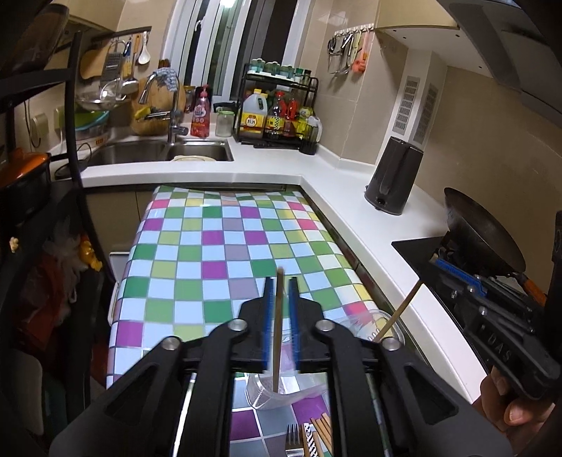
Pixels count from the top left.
Give me the range from the camera to point (357, 113). (Unit: metres) No need to be exact. Format: JSON

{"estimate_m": 0.78}

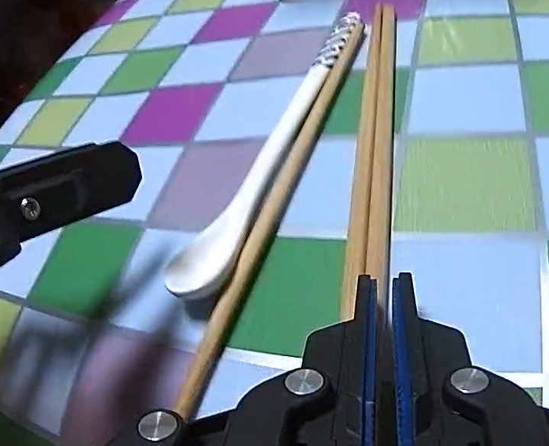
Give me the range from the camera to point (537, 442). (Unit: metres) No need to be exact. Format: JSON

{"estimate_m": 0.06}

